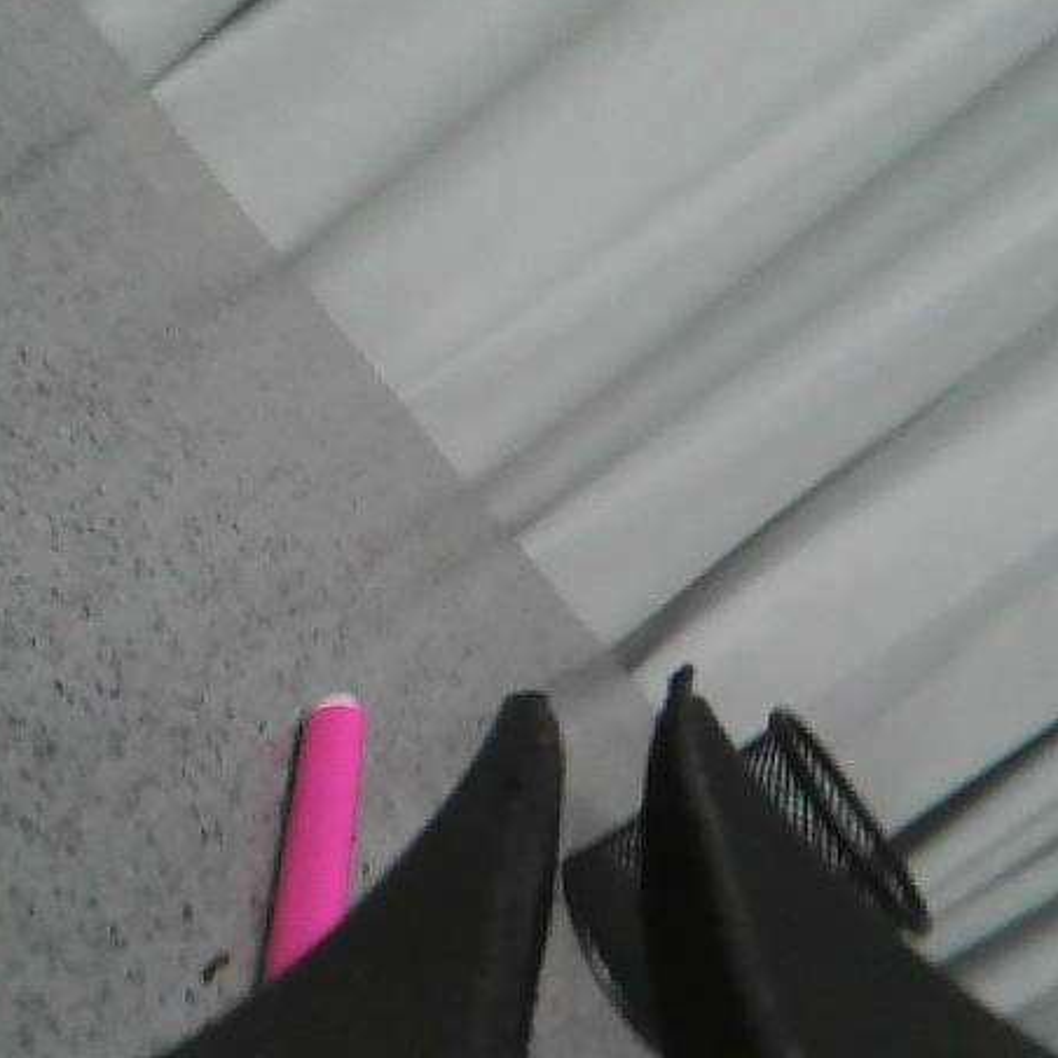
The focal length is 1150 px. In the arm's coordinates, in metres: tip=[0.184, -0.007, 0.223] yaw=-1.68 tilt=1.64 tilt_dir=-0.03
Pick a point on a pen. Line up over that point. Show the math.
Pen: pixel (319, 836)
Where the gripper would land: below the image
Error right in the image ≈ 0.032 m
Error up in the image ≈ 0.135 m
Image right, in the arm's axes = (cos(yaw), sin(yaw)) = (cos(-1.68), sin(-1.68)) = (-0.109, -0.994)
Image up, in the arm's axes = (-sin(yaw), cos(yaw)) = (0.994, -0.109)
Move = error right × image right + error up × image up = 0.032 × (-0.109, -0.994) + 0.135 × (0.994, -0.109) = (0.131, -0.047) m
Goal = tip + move = (0.184, -0.007) + (0.131, -0.047) = (0.315, -0.054) m
Distance to move = √(0.131² + (-0.047)²) = 0.139 m
Already lined up (within 0.02 m)? 0.139 ≥ 0.02, so no
